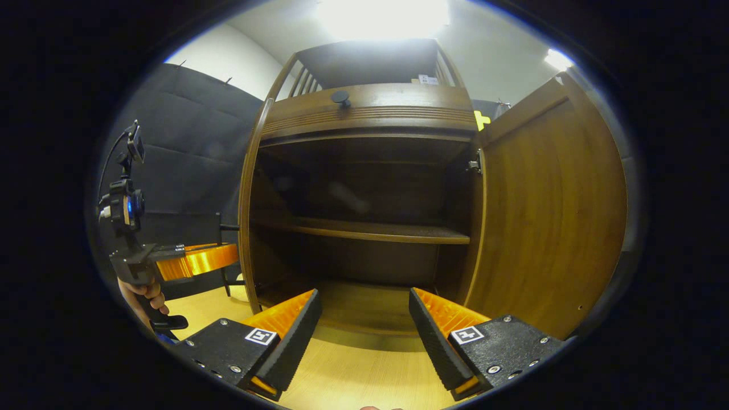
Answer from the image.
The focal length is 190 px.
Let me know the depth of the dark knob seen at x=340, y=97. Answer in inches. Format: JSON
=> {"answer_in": 8.2}
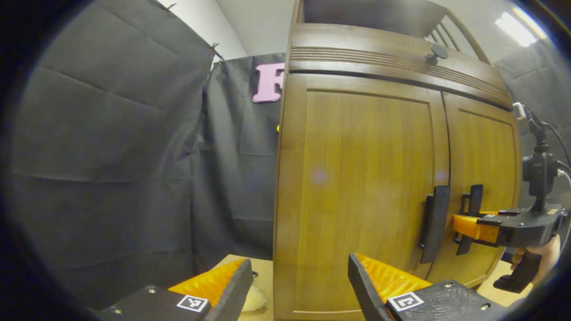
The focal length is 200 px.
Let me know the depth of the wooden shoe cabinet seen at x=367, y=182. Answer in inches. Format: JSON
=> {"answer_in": 8.7}
